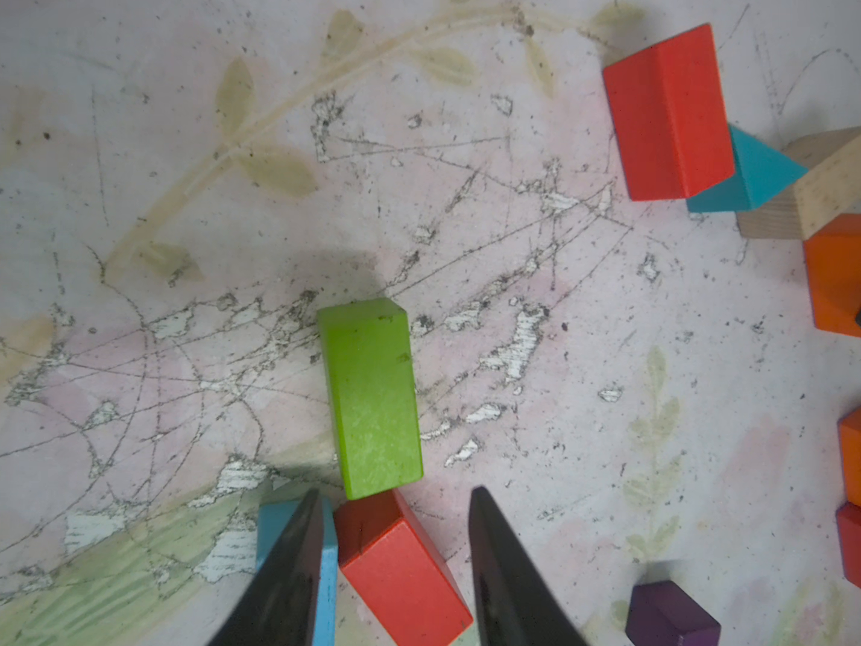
the red brick at (398,564) up/down from approach axis (gripper frame) (cm; count down as positive) = +7.0
end effector to the red brick at (398,564) axial (cm) = 3.0
